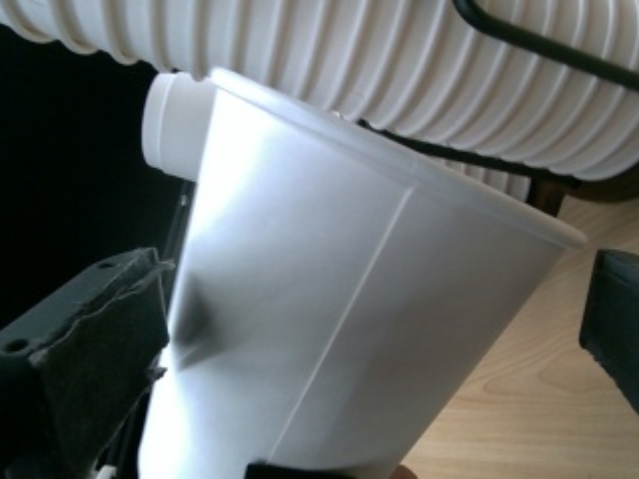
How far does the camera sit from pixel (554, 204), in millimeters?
254 millimeters

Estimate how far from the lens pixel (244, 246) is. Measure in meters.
0.083 meters

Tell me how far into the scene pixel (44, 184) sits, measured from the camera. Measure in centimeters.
109.6 centimeters

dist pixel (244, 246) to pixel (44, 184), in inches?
48.0 inches

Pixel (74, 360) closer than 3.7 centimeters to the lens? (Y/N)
N

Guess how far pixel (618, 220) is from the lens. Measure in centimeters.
21.2 centimeters

